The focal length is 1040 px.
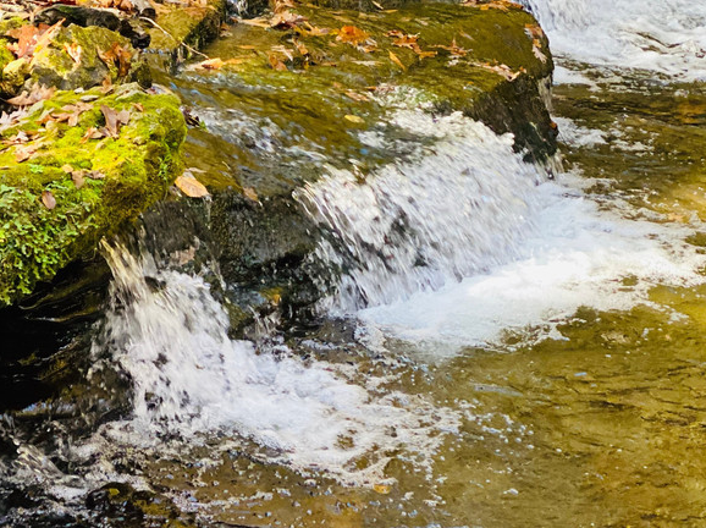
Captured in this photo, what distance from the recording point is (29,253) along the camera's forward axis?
4.18 metres

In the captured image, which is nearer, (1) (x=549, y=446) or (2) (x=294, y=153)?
(1) (x=549, y=446)

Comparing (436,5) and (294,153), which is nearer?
(294,153)

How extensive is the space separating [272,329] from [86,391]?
1.24 meters

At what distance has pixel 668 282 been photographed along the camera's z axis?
21.8ft

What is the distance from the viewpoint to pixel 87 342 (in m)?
4.96

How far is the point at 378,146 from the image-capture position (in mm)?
6764

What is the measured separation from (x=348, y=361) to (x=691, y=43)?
6957 millimetres

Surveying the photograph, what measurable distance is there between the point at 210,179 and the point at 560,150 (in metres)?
3.54

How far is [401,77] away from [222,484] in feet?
12.0

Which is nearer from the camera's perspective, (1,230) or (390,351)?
(1,230)

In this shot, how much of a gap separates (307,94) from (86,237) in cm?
292

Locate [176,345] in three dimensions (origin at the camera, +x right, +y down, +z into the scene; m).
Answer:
(-0.92, 0.42, 5.37)

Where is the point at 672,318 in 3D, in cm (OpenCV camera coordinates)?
(187, 32, 628)

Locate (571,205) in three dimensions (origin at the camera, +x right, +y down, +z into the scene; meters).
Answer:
(1.57, -0.42, 7.67)

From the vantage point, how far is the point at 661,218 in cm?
746

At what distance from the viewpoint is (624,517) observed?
4700mm

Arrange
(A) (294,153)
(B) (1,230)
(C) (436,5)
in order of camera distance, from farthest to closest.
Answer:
(C) (436,5) > (A) (294,153) > (B) (1,230)

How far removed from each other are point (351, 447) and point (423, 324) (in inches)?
52.6

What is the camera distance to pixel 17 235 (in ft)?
13.7

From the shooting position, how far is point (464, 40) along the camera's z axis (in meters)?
8.12

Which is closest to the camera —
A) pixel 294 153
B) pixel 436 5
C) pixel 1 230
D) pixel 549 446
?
pixel 1 230

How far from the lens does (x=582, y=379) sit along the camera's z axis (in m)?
5.69
